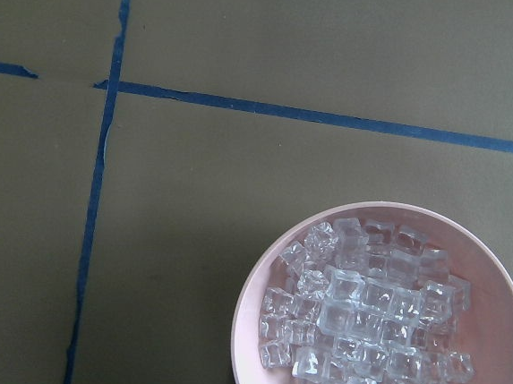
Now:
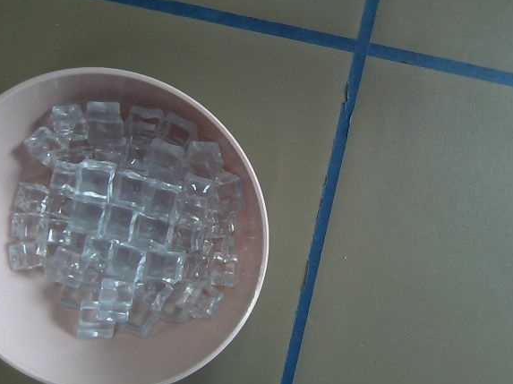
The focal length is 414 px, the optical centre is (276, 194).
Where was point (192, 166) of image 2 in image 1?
[425, 271]
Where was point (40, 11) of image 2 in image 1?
[266, 135]
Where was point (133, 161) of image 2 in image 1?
[373, 269]
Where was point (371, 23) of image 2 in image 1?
out of view
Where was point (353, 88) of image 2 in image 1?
out of view
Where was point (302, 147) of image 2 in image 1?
[501, 244]
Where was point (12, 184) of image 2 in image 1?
[262, 290]
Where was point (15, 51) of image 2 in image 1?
[244, 169]
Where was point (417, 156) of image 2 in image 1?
out of view
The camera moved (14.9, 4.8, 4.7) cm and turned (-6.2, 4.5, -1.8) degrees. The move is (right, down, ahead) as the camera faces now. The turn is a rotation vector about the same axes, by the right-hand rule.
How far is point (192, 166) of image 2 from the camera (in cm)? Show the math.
Same point in image 1: (425, 271)
Lens distortion: small
With the camera's turn undone = (425, 271) rotated by (6.2, -4.5, 1.8) degrees = (386, 228)
Disparity in x = 386 - 192 = 194 px
Pixels from centre = 386 - 276 = 110 px
Depth = (focal length × move right - pixels from centre × move ahead) / disparity = (414 × 14.9 - 110 × 4.7) / 194 = (6168.6 - 517) / 194 = 5651.6 / 194 = 29.1 cm
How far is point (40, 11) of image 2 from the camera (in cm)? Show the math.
Same point in image 1: (266, 135)
Lens distortion: small
With the camera's turn undone = (266, 135) rotated by (6.2, -4.5, 1.8) degrees = (235, 87)
Disparity in x = 235 - 40 = 195 px
Pixels from centre = 235 - 276 = -41 px
Depth = (focal length × move right - pixels from centre × move ahead) / disparity = (414 × 14.9 - (-41) × 4.7) / 195 = (6168.6 - (-192.7)) / 195 = 6361.3 / 195 = 32.6 cm
